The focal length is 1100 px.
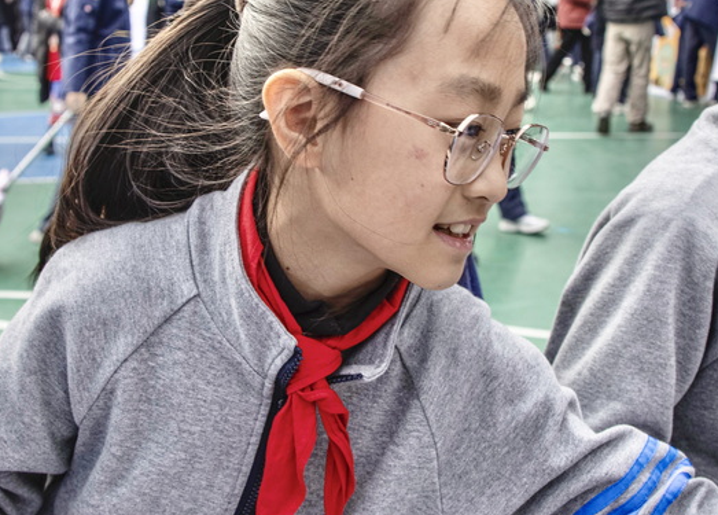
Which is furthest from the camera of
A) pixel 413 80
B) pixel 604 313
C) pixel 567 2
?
pixel 567 2

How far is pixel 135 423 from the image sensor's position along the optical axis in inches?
40.4

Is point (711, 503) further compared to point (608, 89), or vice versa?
point (608, 89)

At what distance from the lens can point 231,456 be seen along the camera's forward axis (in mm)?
1019

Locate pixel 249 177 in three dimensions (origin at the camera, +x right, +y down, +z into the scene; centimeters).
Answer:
(-10, -8, 108)

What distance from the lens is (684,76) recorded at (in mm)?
10973

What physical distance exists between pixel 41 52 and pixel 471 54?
6.72 meters

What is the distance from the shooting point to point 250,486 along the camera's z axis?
103 cm

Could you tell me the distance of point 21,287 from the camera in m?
4.73

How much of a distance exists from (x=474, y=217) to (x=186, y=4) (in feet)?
1.71

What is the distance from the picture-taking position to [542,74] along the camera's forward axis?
34.2ft

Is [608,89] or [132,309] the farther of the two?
[608,89]

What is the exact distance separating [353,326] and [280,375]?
3.7 inches

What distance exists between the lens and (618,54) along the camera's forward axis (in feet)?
29.1

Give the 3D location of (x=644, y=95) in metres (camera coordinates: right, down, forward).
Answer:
(2.36, -1.35, 9.04)

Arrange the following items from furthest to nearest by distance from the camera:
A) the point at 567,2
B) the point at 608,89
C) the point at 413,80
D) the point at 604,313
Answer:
the point at 567,2 → the point at 608,89 → the point at 604,313 → the point at 413,80

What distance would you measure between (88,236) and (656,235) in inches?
23.8

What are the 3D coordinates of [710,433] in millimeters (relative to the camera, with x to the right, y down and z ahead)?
(408, 204, 1245)

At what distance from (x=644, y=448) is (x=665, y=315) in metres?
0.17

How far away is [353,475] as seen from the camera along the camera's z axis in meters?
1.01

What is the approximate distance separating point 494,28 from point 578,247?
442 centimetres

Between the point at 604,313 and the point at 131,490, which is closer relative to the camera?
the point at 131,490

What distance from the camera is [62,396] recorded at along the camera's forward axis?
1.03 m
